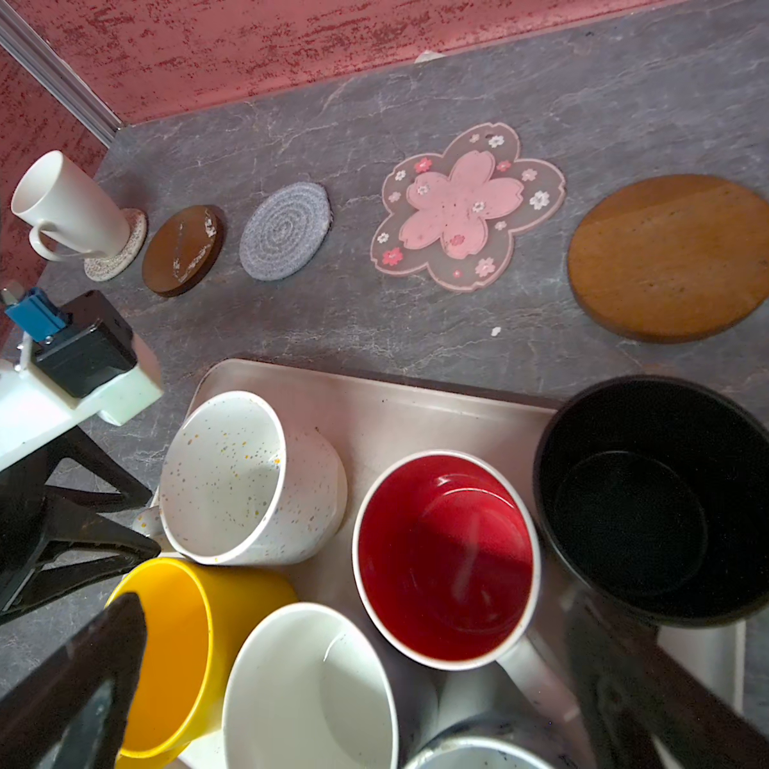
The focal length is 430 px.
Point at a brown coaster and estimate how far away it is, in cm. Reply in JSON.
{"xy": [678, 249], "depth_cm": 26.4}
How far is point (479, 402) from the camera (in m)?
0.278
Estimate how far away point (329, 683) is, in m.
0.266
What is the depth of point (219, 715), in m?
0.212
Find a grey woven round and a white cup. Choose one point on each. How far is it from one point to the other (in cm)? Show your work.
Grey woven round: pixel (289, 222), depth ~ 43.4 cm
White cup: pixel (59, 198), depth ~ 46.7 cm
Offset in the image plane ~ 25.7 cm
Depth offset = 46.7 - 43.4 = 3.3 cm
Total distance = sqrt(offset in the image plane**2 + depth offset**2) = sqrt(25.7**2 + 3.3**2) = 25.9 cm
